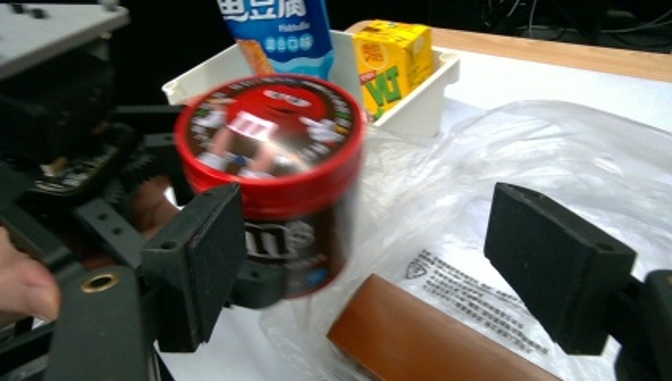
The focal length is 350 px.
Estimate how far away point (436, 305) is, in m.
0.243
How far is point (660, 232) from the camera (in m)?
0.240
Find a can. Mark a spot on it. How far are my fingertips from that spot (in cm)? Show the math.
Where the fingertips would meet: at (362, 210), depth ≈ 11.2 cm
Can: at (270, 132), depth ≈ 11.4 cm
Ahead = object depth - fingertip depth = 11.4 - 11.2 = 0.2 cm
Right of the fingertips ≈ -3.0 cm
Down from the fingertips ≈ -2.6 cm
Straight-line distance = √(ahead² + right² + down²) = √(0.2² + (-3.0)² + (-2.6)²) = 4.0 cm
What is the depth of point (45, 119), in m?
0.127
